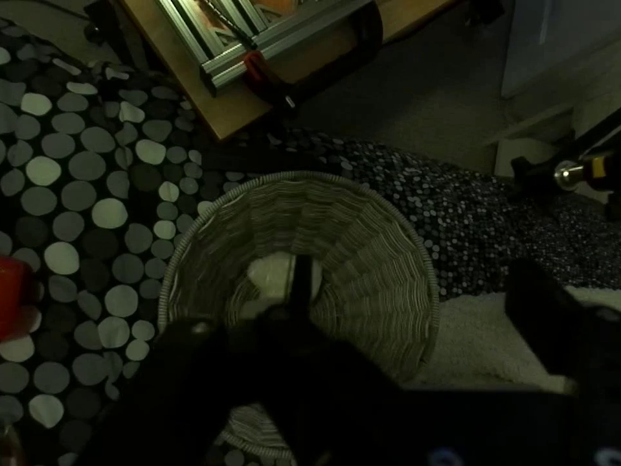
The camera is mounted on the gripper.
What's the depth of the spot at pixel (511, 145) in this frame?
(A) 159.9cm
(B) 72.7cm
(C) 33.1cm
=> (A)
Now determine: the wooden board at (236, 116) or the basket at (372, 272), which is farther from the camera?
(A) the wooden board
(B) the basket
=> (A)
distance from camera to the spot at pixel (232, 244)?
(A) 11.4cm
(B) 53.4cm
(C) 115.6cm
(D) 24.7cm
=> (B)
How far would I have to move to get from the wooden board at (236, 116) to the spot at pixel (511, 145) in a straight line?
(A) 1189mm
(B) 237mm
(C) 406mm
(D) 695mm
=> (A)
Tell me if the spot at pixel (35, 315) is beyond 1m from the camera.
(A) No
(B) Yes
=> (A)
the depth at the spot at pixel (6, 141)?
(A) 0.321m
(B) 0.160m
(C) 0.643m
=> (C)
